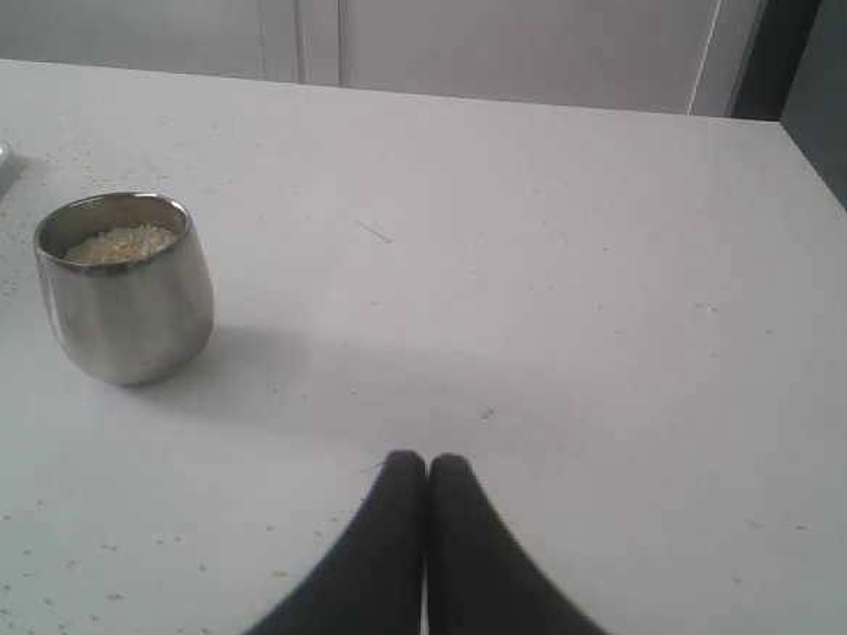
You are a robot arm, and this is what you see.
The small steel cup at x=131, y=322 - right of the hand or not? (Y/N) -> N
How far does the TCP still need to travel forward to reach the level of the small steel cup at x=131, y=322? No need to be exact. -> 8 in
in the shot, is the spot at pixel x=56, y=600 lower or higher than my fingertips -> lower
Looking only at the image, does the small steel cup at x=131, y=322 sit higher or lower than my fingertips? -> higher
